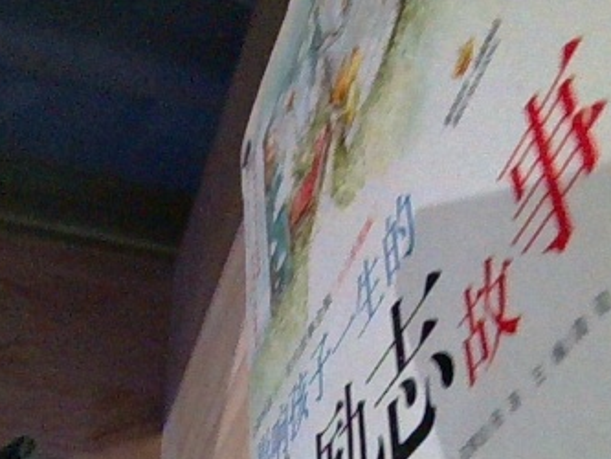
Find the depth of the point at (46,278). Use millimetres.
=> Estimated at 433 mm.
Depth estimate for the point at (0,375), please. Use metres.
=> 0.371 m or so.
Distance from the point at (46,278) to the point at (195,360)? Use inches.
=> I'd say 5.8 in.
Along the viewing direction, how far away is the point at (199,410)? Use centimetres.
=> It's about 30.1 cm away.
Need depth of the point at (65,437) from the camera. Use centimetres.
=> Approximately 35.5 cm.
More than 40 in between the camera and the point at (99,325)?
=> no
